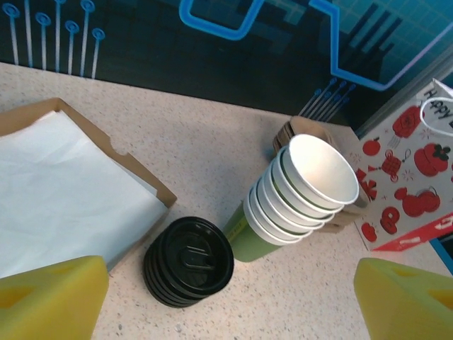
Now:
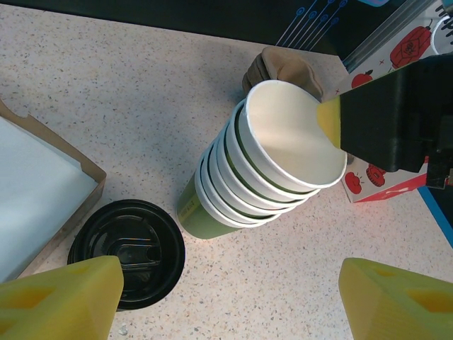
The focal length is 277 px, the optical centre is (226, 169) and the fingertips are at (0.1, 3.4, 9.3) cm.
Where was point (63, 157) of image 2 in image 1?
[143, 185]
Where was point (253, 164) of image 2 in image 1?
[294, 186]
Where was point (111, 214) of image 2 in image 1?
[181, 226]
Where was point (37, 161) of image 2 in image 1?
[126, 186]
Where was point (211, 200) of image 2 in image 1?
[258, 218]
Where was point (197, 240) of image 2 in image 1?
[237, 263]
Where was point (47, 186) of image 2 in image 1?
[131, 205]
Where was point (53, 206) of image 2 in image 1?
[135, 220]
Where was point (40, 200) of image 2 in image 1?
[126, 214]
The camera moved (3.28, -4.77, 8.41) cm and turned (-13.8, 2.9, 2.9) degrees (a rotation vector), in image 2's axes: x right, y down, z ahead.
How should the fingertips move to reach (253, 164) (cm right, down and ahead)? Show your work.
In image 1: (294, 186)
Lens distortion: small
Without the rotation = (294, 186) rotated by (13.8, -2.9, -2.9) degrees = (279, 116)
Shift in y = 116 - 164 = -48 px
Pixels from centre = 116 - 169 = -53 px
Depth = (focal length · move down - pixels from centre · move ahead) / shift = (277 · (-4.77) - (-53) · 8.41) / (-48) = (-1321.29 - (-445.73)) / (-48) = -875.56 / (-48) = 18.2 cm
Right of the camera = (x - centre x) · depth / focal length = (253 - 226) · 18.2 / 277 = 1.8 cm
Down from the camera = (y - centre y) · depth / focal length = (164 - 169) · 18.2 / 277 = -0.3 cm
From the fingertips = (right, down, depth) - fingertips = (1.8, -0.3, 18.2) - (0.1, 3.4, 9.3) = (1.7, -3.7, 8.9) cm
Is that point where the fingertips would close? no
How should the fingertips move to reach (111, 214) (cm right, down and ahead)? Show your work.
In image 1: (181, 226)
Lens distortion: small
Without the rotation = (181, 226) rotated by (13.8, -2.9, -2.9) degrees = (169, 161)
Shift in x = 169 - 111 = 58 px
Pixels from centre = 169 - 226 = -57 px
Depth = (focal length · move right - pixels from centre · move ahead) / shift = (277 · 3.28 - (-57) · 8.41) / 58 = (908.56 - (-479.37)) / 58 = 1387.93 / 58 = 23.9 cm
Right of the camera = (x - centre x) · depth / focal length = (111 - 226) · 23.9 / 277 = -9.9 cm
Down from the camera = (y - centre y) · depth / focal length = (214 - 169) · 23.9 / 277 = 3.9 cm
From the fingertips = (right, down, depth) - fingertips = (-9.9, 3.9, 23.9) - (0.1, 3.4, 9.3) = (-10.0, 0.5, 14.6) cm
Is that point where the fingertips would close? no
